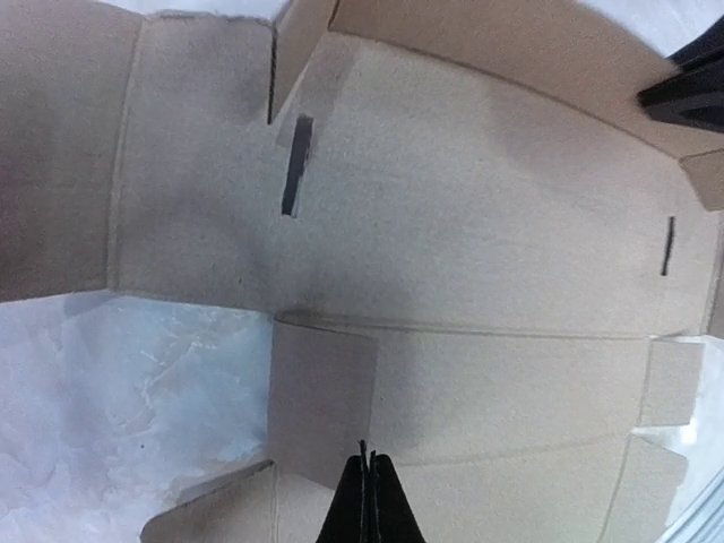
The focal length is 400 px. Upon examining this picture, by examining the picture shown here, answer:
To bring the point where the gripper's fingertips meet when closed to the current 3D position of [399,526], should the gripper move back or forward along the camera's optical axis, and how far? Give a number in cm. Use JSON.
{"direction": "back", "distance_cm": 3.2}

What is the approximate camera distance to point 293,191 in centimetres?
11.8

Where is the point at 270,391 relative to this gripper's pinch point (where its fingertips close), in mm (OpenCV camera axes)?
(-32, -11, 31)

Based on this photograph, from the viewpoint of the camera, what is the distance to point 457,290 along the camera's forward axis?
12.8 cm

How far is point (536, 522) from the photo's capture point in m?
0.14

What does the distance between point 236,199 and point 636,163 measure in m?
0.16

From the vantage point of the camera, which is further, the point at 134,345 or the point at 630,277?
the point at 630,277

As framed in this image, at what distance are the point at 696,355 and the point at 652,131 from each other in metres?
0.11

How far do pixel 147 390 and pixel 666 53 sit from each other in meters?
0.33

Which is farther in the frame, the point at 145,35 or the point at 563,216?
the point at 563,216

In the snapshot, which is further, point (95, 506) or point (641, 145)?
point (641, 145)

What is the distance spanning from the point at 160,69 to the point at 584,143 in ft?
0.51

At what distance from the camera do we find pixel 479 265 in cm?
13.0

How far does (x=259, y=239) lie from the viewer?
0.390 feet

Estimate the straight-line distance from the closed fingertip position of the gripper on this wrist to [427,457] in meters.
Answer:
0.04

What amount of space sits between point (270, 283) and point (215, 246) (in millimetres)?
21

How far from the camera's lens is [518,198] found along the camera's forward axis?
0.432ft

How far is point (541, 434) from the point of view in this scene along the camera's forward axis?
0.442ft

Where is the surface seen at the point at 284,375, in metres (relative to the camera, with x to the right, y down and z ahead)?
(-0.024, 0.031, 0.117)

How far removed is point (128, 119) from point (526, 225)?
13.8 centimetres

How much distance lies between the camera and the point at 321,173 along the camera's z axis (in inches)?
4.66

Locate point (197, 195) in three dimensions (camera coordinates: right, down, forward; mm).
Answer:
(-50, -23, 112)

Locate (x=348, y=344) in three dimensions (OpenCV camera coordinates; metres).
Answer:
(-0.004, 0.019, 0.105)

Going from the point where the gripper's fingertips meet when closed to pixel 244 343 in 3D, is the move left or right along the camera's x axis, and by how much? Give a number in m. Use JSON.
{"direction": "left", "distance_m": 0.041}

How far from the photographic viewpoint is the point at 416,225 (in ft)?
0.41
